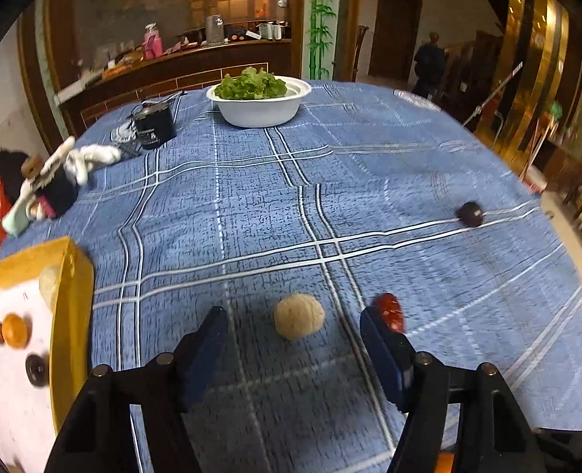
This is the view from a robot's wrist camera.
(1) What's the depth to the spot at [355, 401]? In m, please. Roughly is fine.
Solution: 0.11 m
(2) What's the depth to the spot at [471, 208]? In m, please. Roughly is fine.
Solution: 0.20 m
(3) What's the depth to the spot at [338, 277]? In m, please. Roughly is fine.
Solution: 0.17 m
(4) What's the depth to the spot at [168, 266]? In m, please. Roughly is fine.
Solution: 0.16 m
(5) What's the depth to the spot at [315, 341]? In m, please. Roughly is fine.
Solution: 0.14 m
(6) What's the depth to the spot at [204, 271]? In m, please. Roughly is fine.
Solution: 0.16 m
